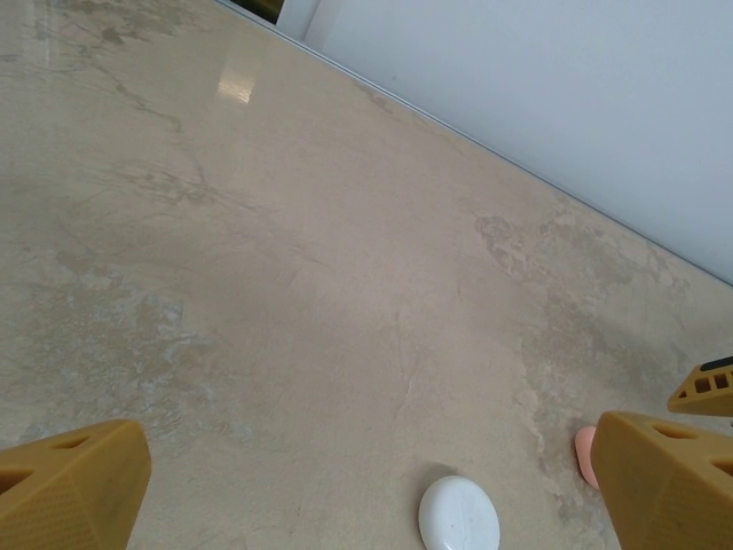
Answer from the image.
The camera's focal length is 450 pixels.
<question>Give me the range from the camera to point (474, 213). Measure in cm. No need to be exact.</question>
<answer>46</answer>
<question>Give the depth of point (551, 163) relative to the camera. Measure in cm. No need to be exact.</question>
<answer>67</answer>
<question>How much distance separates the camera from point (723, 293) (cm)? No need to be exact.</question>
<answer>66</answer>
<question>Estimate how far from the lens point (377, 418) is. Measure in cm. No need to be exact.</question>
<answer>28</answer>
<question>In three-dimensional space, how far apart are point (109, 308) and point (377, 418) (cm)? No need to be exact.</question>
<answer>17</answer>
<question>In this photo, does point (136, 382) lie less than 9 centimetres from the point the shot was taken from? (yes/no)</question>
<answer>No</answer>
